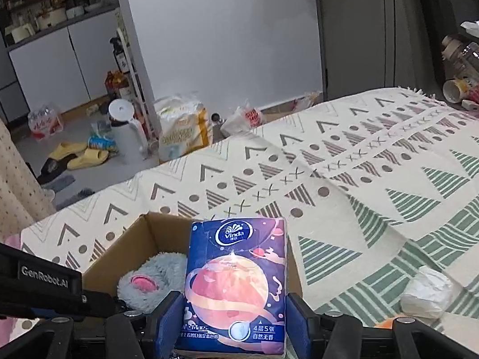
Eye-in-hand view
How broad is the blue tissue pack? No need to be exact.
~4 cm
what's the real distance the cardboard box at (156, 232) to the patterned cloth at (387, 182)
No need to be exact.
~32 cm
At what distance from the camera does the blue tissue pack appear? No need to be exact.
~14 cm
